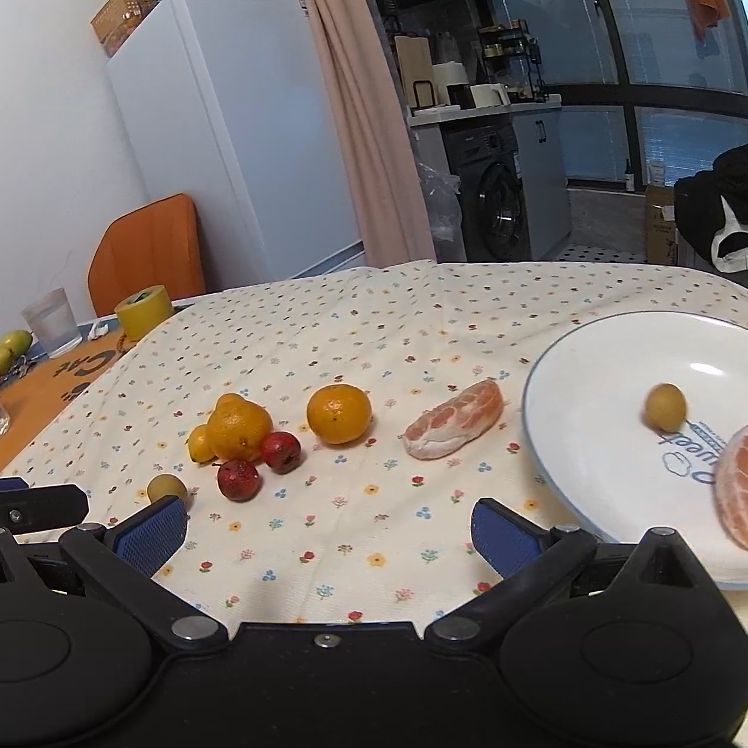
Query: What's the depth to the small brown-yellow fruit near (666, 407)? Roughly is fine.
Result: 19 cm.
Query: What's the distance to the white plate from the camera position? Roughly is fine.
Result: 19 cm.
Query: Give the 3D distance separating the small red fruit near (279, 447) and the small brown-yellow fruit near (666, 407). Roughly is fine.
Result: 23 cm.
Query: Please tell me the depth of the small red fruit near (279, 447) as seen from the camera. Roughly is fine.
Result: 26 cm.
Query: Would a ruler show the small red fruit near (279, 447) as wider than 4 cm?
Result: No.
